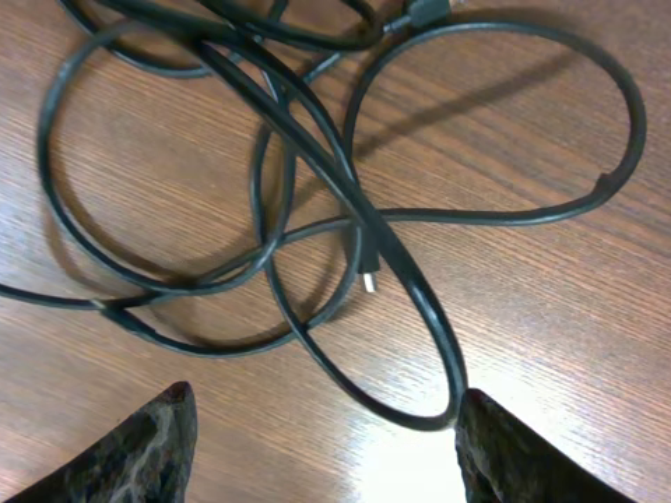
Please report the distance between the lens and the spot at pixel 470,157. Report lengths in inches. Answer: 8.6 inches
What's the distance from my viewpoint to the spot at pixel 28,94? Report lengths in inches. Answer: 8.9 inches
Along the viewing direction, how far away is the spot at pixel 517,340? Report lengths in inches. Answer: 9.3 inches
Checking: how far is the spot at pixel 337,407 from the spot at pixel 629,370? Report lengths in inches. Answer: 6.0 inches
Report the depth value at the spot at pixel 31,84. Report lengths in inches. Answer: 8.9 inches
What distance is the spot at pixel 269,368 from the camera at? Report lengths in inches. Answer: 9.7 inches
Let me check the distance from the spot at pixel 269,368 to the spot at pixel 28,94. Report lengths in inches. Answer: 7.4 inches
